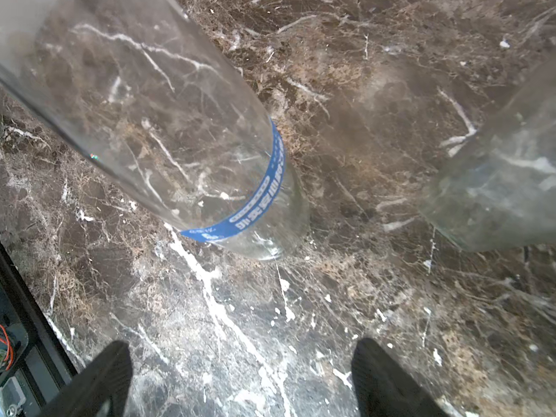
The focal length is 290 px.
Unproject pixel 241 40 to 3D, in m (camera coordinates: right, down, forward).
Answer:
(-0.042, -0.175, 0.307)

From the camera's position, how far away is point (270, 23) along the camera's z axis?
0.302 m

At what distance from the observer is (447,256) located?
0.770 feet

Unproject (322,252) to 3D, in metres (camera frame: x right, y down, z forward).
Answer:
(0.036, 0.034, 0.253)

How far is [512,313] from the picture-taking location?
222mm

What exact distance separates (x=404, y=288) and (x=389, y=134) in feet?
0.385

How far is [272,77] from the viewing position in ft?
0.954

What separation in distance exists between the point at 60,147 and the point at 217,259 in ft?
0.881

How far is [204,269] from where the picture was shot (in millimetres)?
272

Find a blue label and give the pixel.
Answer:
(261, 196)

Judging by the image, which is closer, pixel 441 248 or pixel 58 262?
pixel 441 248

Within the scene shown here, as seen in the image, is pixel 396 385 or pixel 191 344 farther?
pixel 191 344

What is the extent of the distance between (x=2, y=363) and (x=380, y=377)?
396mm

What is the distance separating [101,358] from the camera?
0.078 m

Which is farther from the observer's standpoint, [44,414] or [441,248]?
[441,248]

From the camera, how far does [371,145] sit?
0.260 meters

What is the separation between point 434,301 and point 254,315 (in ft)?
0.456

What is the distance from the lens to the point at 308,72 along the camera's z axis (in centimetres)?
28.3
